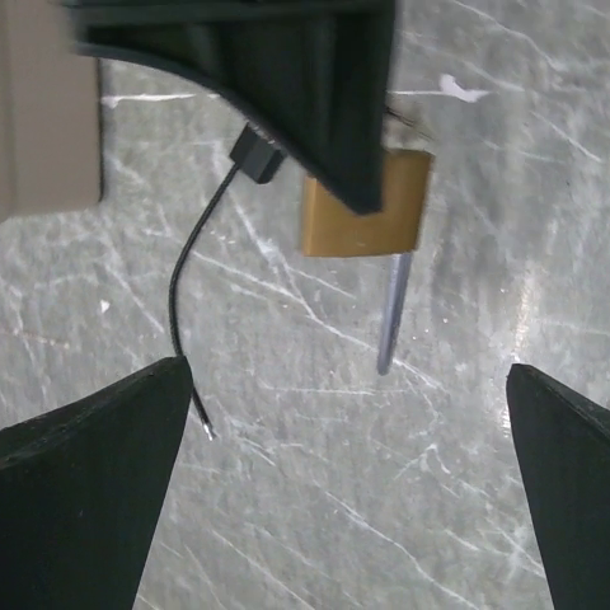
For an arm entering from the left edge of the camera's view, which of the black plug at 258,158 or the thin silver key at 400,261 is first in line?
The black plug
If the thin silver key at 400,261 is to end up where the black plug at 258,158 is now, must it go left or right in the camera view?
Left
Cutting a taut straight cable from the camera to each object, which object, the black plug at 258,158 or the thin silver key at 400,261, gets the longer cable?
The black plug
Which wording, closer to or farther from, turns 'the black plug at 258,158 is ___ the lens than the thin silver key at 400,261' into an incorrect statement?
Closer to
